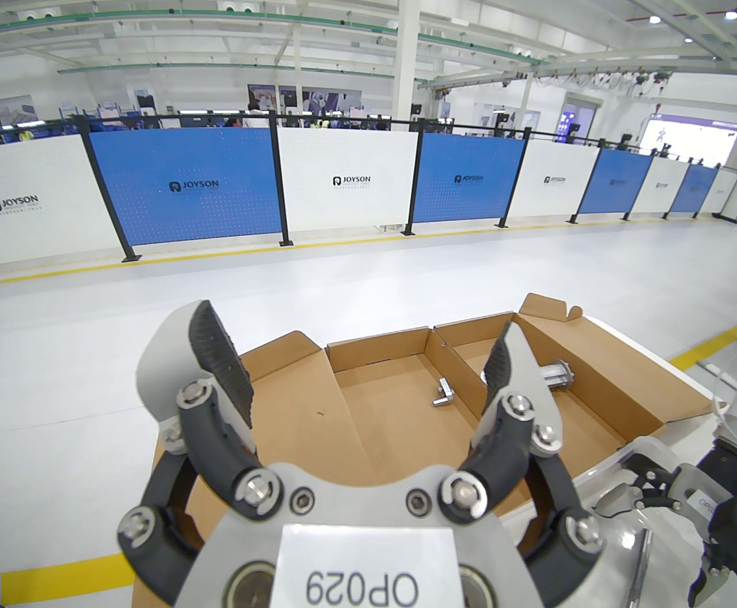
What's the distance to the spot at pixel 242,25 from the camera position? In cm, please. In this image, the depth of the spot at pixel 242,25 is roughly 337.6 cm.
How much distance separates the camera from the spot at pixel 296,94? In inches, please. In this image, the depth of the spot at pixel 296,94 is roughly 141.4 in.
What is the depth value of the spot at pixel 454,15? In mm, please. From the lens, the spot at pixel 454,15 is about 3712 mm away.
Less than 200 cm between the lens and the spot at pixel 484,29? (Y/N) N
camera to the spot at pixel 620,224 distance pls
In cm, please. The spot at pixel 620,224 is at a depth of 429.4 cm.
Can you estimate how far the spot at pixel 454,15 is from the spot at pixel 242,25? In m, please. The distance separating the spot at pixel 242,25 and the spot at pixel 454,15 is roughly 3.011 m.
